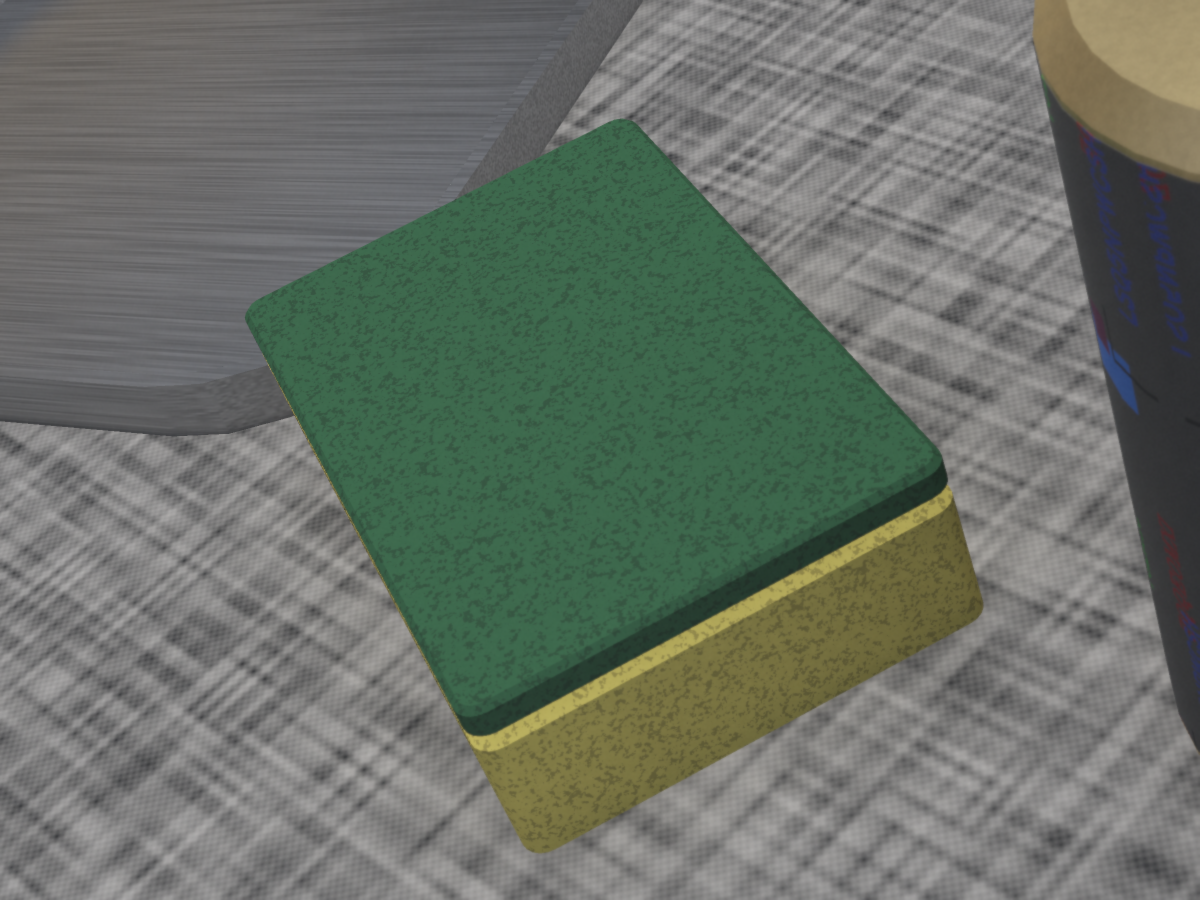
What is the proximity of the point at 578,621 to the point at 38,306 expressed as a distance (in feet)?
0.640

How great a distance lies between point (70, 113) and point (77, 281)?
0.224 ft

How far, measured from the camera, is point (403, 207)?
1.473ft

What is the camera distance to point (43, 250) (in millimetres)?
478

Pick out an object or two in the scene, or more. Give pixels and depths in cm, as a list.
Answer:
- sponge [614, 477]: 32.7 cm

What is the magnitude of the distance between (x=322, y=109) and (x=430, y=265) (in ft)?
0.386

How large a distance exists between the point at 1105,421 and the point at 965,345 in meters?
0.031

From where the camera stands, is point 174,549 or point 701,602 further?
point 174,549

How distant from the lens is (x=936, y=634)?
327 millimetres

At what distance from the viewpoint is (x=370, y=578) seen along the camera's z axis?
37.7 centimetres

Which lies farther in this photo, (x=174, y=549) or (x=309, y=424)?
(x=174, y=549)

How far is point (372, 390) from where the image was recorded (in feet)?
1.179

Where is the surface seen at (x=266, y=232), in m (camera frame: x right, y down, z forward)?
(-0.065, -0.042, 0.457)

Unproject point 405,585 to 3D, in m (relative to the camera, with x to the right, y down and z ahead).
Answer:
(-0.027, 0.019, 0.324)

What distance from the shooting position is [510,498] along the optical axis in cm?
33.1

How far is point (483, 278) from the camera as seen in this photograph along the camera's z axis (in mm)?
372

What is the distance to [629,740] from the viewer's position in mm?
315

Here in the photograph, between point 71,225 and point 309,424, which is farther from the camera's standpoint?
point 71,225
